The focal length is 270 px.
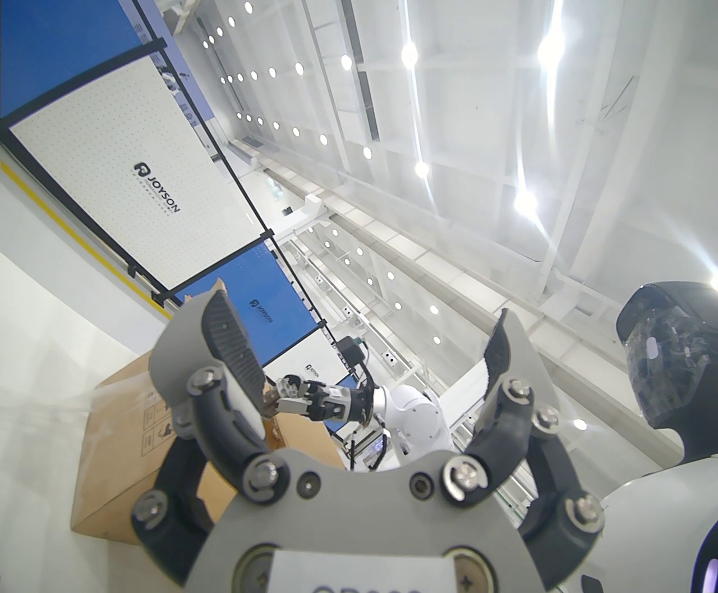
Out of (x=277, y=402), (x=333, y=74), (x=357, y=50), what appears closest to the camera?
(x=277, y=402)

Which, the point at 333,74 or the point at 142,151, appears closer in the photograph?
the point at 142,151

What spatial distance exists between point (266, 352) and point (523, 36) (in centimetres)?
596.4

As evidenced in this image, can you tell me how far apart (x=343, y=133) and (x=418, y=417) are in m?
9.288

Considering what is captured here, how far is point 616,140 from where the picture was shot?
367.9cm

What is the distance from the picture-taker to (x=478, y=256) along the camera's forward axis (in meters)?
7.212

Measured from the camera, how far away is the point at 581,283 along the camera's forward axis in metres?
5.570

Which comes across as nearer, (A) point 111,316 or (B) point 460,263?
(A) point 111,316

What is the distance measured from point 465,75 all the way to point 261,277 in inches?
208.06

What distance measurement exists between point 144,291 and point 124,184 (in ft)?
2.829

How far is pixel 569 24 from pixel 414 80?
2996 mm

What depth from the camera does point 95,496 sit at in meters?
0.273

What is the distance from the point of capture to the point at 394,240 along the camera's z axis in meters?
8.838

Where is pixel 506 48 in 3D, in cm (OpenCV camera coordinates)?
(224.8, -401.7, 401.8)

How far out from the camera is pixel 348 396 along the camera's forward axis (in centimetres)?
46.7

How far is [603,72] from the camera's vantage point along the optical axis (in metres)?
3.167

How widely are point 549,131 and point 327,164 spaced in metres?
7.261

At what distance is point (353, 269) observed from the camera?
1022.6 centimetres

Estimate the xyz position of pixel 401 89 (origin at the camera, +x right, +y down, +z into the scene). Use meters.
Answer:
(0.796, -4.701, 5.923)

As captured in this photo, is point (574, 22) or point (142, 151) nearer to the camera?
point (142, 151)

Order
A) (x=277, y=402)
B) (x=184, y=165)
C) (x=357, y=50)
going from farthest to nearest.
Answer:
(x=357, y=50), (x=184, y=165), (x=277, y=402)

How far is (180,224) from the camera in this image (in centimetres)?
212.5

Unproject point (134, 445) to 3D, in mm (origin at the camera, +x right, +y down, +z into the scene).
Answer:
(-286, 183, 310)
